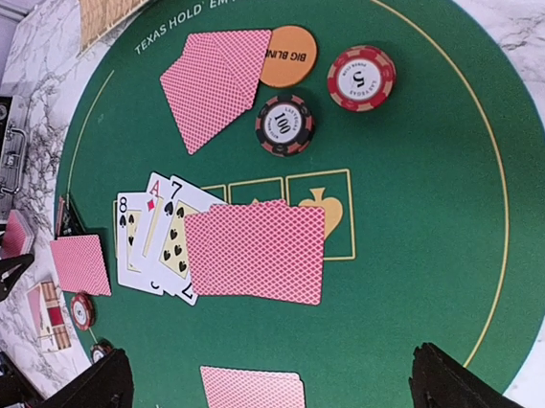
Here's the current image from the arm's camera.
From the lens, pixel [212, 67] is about 24.8 cm away.
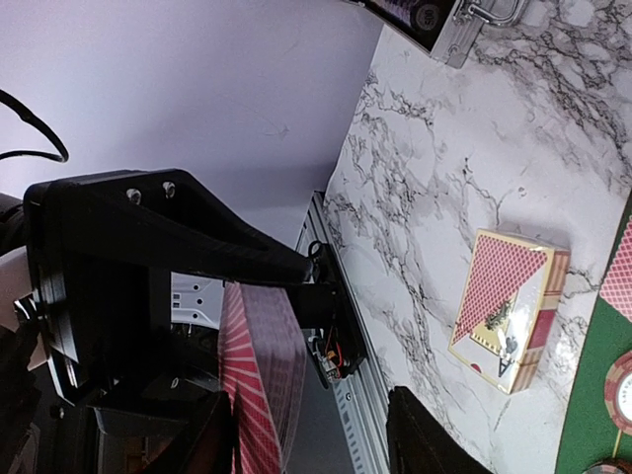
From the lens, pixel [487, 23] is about 21.6 cm away.
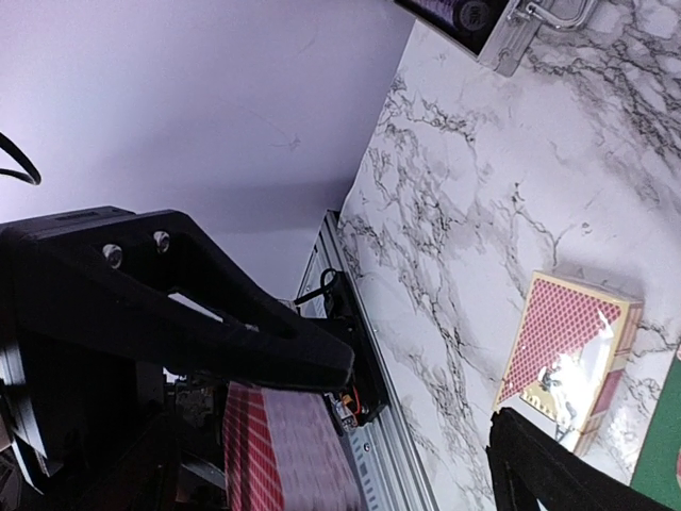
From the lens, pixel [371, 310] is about 40.9 cm away.
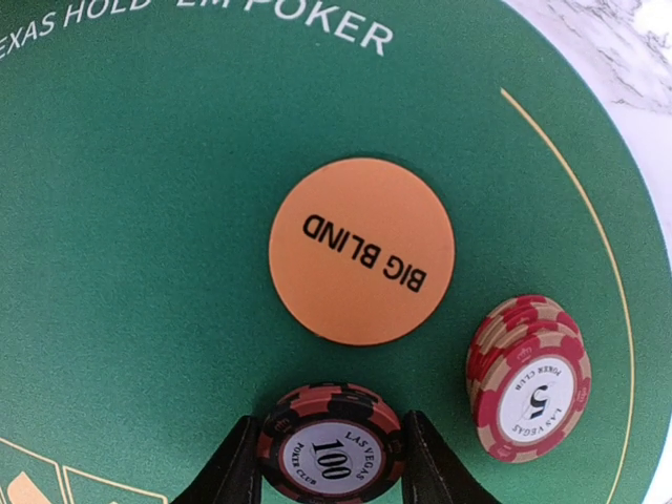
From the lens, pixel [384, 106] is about 9.6 cm away.
